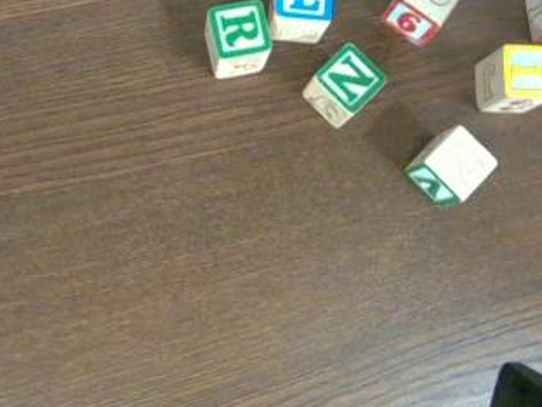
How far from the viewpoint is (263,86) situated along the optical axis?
0.333m

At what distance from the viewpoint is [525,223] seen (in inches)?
13.67

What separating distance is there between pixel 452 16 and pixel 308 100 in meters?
0.109

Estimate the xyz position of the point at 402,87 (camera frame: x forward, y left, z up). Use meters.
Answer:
(0.347, -0.078, 0.070)

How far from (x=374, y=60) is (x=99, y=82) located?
6.46 inches

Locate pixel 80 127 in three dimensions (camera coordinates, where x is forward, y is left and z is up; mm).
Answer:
(313, 109, 43)

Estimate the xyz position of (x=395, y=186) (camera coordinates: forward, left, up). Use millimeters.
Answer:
(338, -72, 10)

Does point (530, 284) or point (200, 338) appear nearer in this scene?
point (200, 338)

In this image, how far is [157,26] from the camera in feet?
1.076

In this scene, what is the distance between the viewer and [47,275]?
0.300 metres

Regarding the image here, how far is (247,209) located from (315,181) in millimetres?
43

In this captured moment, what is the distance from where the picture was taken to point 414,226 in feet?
1.103

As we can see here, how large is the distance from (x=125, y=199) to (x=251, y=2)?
12.8 centimetres

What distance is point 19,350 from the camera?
0.958ft

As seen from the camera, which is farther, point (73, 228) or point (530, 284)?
point (530, 284)

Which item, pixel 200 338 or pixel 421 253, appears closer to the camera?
pixel 200 338

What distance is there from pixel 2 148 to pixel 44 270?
73mm

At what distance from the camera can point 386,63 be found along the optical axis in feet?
1.140

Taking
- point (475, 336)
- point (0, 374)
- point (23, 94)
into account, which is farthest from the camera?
point (475, 336)

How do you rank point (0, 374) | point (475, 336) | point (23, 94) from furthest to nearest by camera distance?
1. point (475, 336)
2. point (23, 94)
3. point (0, 374)

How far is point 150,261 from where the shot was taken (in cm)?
31.0

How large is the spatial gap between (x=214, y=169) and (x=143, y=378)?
0.122 meters

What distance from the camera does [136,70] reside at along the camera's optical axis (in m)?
0.322
